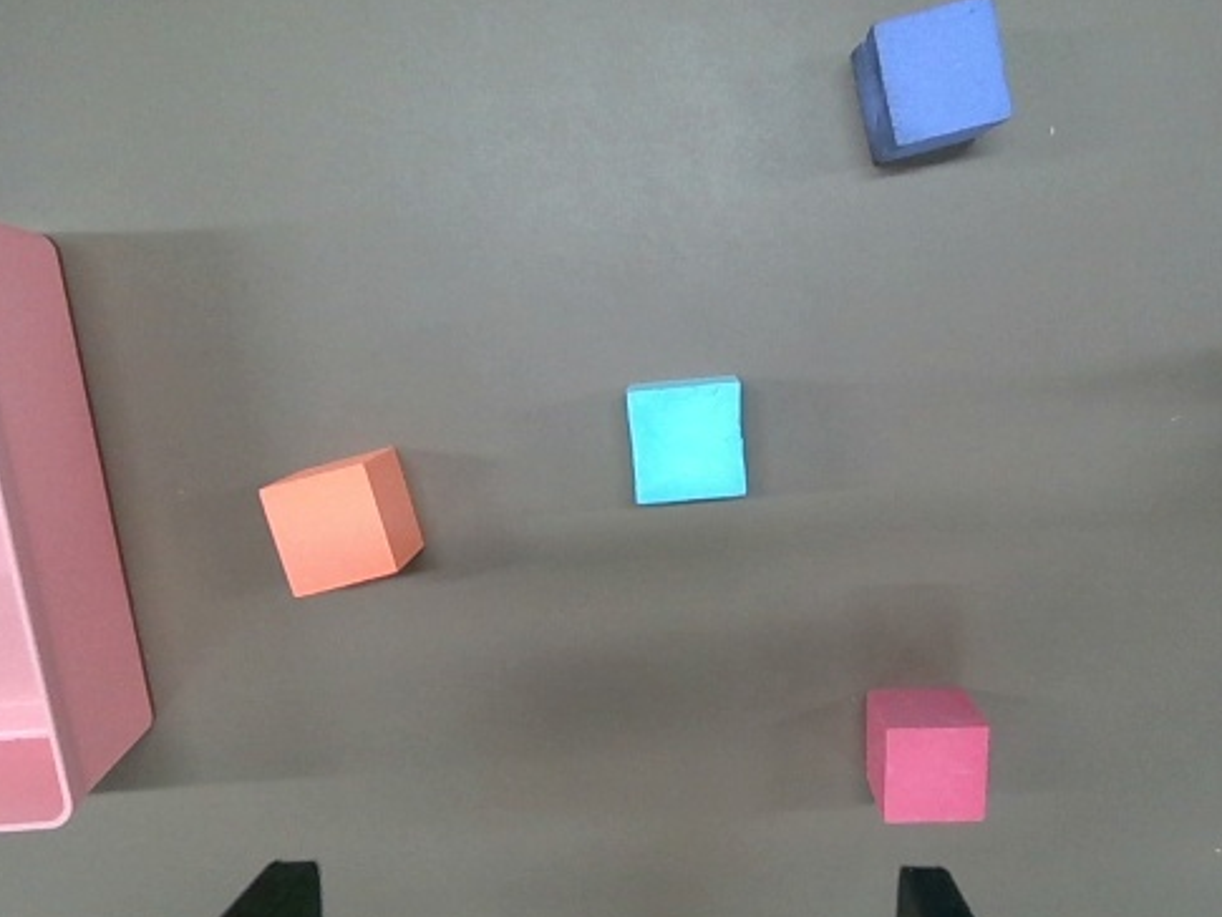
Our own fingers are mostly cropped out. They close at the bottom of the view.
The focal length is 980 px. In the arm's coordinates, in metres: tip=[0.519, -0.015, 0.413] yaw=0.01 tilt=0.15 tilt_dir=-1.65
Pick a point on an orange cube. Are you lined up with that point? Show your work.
Orange cube: pixel (343, 522)
Where the gripper would land: (665, 474)
Gap right in the picture ~ -0.171 m
Gap up in the picture ~ -0.023 m
Picture right, in the arm's axes = (cos(yaw), sin(yaw)) = (cos(0.01), sin(0.01)) = (1.000, 0.010)
Picture up, in the arm's axes = (-sin(yaw), cos(yaw)) = (-0.010, 1.000)
Move = gap right * picture right + gap up * picture up = -0.171 * (1.000, 0.010) + (-0.023) * (-0.010, 1.000) = (-0.171, -0.025) m
New position = tip + move = (0.519, -0.015) + (-0.171, -0.025) = (0.348, -0.040) m
Length of the move = sqrt((-0.171)**2 + (-0.025)**2) = 0.173 m
Lined up (within 0.02 m)? 0.173 >= 0.02, so no
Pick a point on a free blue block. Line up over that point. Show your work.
Free blue block: pixel (691, 439)
Where the gripper would land: (665, 474)
Gap right in the picture ~ 0.014 m
Gap up in the picture ~ 0.018 m
Picture right, in the arm's axes = (cos(yaw), sin(yaw)) = (cos(0.01), sin(0.01)) = (1.000, 0.010)
Picture up, in the arm's axes = (-sin(yaw), cos(yaw)) = (-0.010, 1.000)
Move = gap right * picture right + gap up * picture up = 0.014 * (1.000, 0.010) + 0.018 * (-0.010, 1.000) = (0.014, 0.018) m
New position = tip + move = (0.519, -0.015) + (0.014, 0.018) = (0.533, 0.003) m
Length of the move = sqrt(0.014**2 + 0.018**2) = 0.023 m
Already lined up (within 0.02 m)? 0.023 >= 0.02, so no
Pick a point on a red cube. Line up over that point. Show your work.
Red cube: pixel (925, 754)
Where the gripper would land: (665, 474)
Gap right in the picture ~ 0.143 m
Gap up in the picture ~ -0.162 m
Picture right, in the arm's axes = (cos(yaw), sin(yaw)) = (cos(0.01), sin(0.01)) = (1.000, 0.010)
Picture up, in the arm's axes = (-sin(yaw), cos(yaw)) = (-0.010, 1.000)
Move = gap right * picture right + gap up * picture up = 0.143 * (1.000, 0.010) + (-0.162) * (-0.010, 1.000) = (0.145, -0.161) m
New position = tip + move = (0.519, -0.015) + (0.145, -0.161) = (0.664, -0.176) m
Length of the move = sqrt(0.145**2 + (-0.161)**2) = 0.217 m
Already lined up (within 0.02 m)? 0.217 >= 0.02, so no
